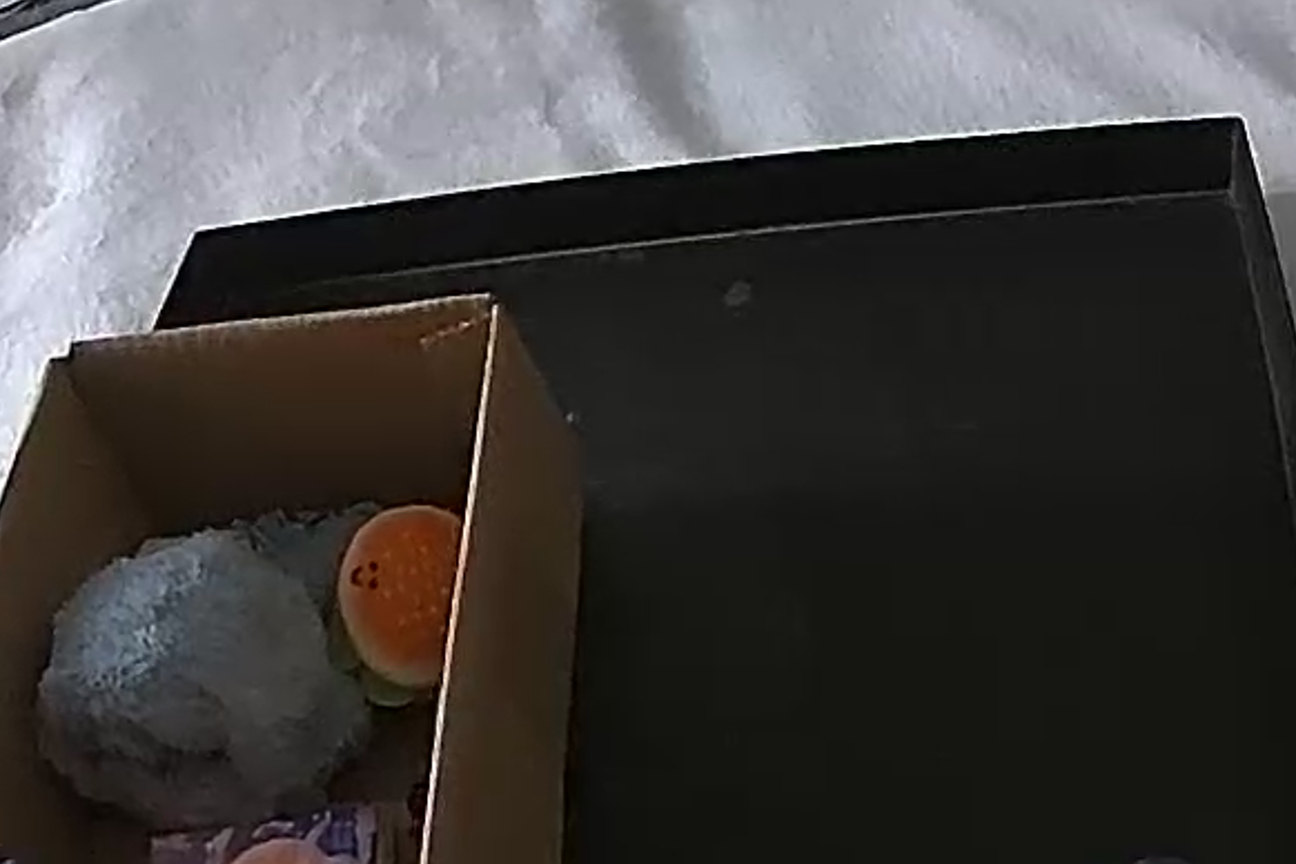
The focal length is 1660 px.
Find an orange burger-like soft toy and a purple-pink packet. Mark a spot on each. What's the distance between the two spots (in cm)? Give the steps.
Orange burger-like soft toy: at (404, 584), depth ≈ 46.4 cm
Purple-pink packet: at (277, 862), depth ≈ 42.7 cm
Gap in the image plane ≈ 7.8 cm
Depth gap = 46.4 - 42.7 = 3.7 cm
Total distance = sqrt(gap in the image plane^2 + depth gap^2) = sqrt(7.8^2 + 3.7^2) = 8.6 cm
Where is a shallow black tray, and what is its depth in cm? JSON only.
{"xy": [967, 602], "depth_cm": 46.7}
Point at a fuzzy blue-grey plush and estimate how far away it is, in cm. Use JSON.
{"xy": [188, 680], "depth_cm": 42.0}
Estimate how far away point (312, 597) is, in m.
0.48
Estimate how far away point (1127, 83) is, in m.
0.58
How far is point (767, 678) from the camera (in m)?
0.47
